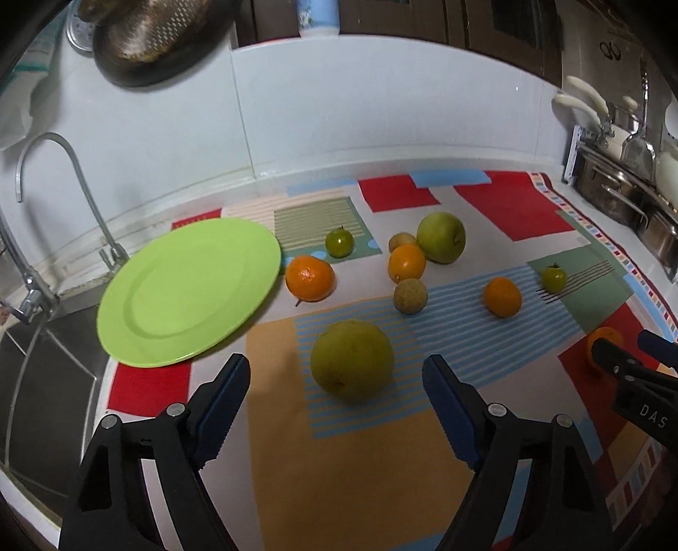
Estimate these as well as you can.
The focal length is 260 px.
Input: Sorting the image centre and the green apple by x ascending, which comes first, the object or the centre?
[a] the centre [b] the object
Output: a
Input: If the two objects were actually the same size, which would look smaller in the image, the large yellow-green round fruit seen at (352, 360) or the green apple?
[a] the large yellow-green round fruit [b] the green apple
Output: b
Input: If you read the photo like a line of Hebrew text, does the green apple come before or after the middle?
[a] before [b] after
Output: a
